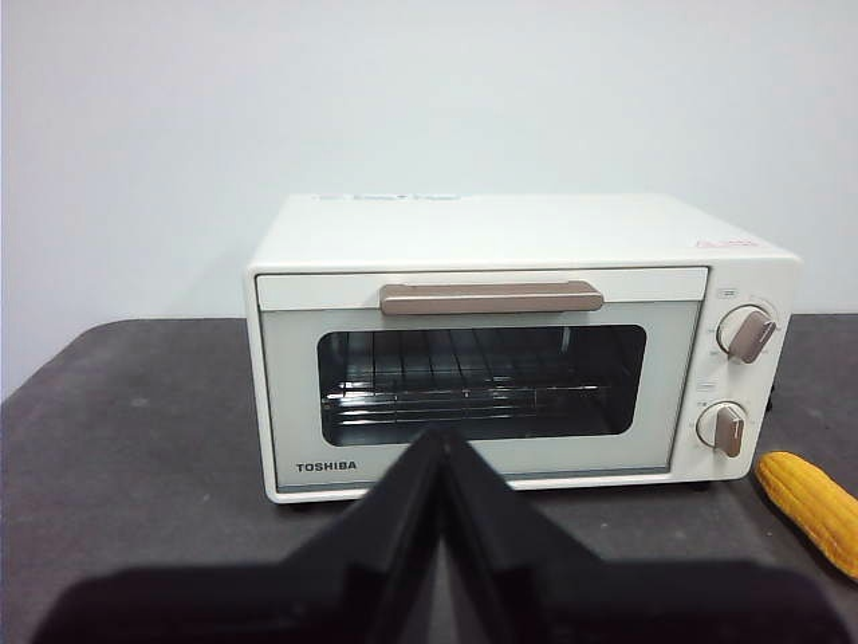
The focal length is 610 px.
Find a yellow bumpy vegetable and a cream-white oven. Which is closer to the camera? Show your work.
Yellow bumpy vegetable: at (799, 489), depth ~ 45.1 cm
Cream-white oven: at (638, 325), depth ~ 40.8 cm
Compare the depths: 40.8 < 45.1
Answer: cream-white oven
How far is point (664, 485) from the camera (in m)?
0.498
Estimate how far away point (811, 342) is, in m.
0.763
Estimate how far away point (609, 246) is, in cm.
40.8
